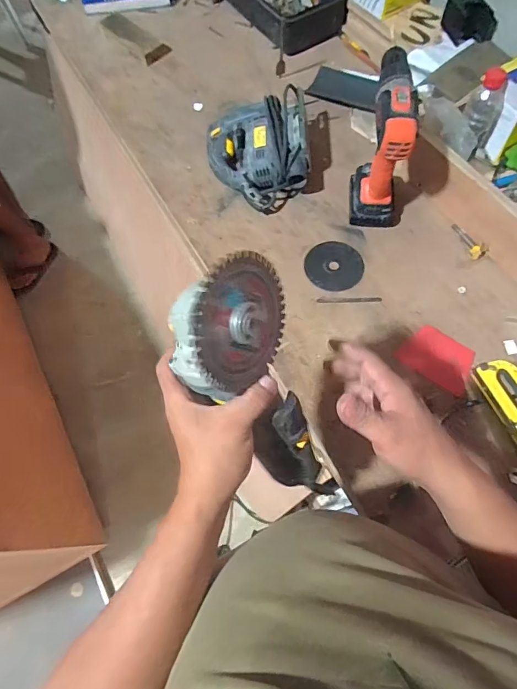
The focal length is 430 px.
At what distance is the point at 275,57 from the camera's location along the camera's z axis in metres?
0.963

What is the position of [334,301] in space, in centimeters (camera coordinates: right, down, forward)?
(12.5, -7.1, 70.6)

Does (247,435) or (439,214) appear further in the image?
(439,214)

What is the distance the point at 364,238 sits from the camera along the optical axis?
757 millimetres

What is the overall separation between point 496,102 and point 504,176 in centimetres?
12.9

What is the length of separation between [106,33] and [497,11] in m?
0.846

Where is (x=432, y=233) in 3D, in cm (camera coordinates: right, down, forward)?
(31.1, -19.7, 76.2)

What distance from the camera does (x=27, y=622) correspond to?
1381 millimetres

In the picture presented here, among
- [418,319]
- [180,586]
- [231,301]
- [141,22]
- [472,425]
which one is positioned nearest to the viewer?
[231,301]

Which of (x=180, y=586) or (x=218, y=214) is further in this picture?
(x=218, y=214)

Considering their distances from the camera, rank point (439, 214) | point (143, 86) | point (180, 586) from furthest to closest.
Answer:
1. point (143, 86)
2. point (439, 214)
3. point (180, 586)

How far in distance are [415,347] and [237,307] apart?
454 mm

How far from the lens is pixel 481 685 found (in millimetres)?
202

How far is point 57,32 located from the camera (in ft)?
3.488

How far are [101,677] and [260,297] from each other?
0.973 feet

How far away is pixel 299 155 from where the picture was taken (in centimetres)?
75.8

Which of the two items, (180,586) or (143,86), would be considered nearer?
(180,586)

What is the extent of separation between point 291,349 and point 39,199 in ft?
5.887

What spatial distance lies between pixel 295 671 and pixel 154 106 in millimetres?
1004

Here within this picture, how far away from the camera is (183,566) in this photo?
0.336 metres

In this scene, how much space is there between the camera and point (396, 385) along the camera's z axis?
384 mm

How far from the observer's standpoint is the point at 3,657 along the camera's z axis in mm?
1349

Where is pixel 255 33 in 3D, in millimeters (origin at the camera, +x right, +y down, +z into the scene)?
(-7, -731, 1004)
